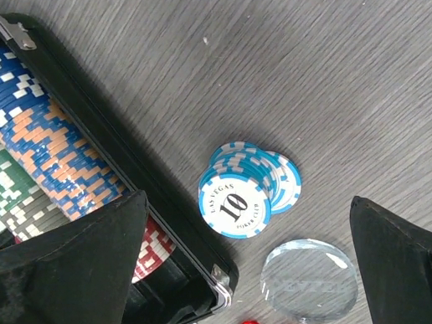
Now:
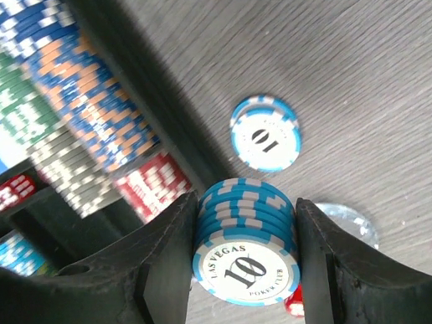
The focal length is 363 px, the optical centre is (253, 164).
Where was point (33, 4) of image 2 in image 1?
[8, 80]
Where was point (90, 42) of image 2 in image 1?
[59, 109]
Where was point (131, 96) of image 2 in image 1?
[100, 155]
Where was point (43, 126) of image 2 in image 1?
[18, 192]
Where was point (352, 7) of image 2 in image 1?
[289, 54]
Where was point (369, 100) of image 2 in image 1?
[320, 134]
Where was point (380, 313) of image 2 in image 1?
on the gripper
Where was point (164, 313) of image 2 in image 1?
on the gripper
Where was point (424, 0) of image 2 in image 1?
[348, 41]
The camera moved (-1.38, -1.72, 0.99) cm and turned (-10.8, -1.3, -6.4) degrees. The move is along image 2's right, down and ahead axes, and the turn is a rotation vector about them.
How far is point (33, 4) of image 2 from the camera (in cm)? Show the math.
In image 1: (8, 80)
Lens distortion: small
Corrected for the turn = (8, 80) rotated by (10.8, 1.3, 6.4) degrees = (18, -23)
Shift in y = -23 - 4 = -27 px
Pixels from centre = -23 - 164 = -187 px
Depth = (focal length * move down - pixels from centre * move ahead) / shift = (363 * (-1.72) - (-187) * 0.99) / (-27) = (-624.36 - (-185.13)) / (-27) = -439.23 / (-27) = 16.3 cm
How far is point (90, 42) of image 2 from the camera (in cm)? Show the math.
In image 1: (59, 109)
Lens distortion: small
Corrected for the turn = (59, 109) rotated by (10.8, 1.3, 6.4) degrees = (71, 15)
Shift in y = 15 - 42 = -27 px
Pixels from centre = 15 - 164 = -149 px
Depth = (focal length * move down - pixels from centre * move ahead) / shift = (363 * (-1.72) - (-149) * 0.99) / (-27) = (-624.36 - (-147.51)) / (-27) = -476.85 / (-27) = 17.7 cm
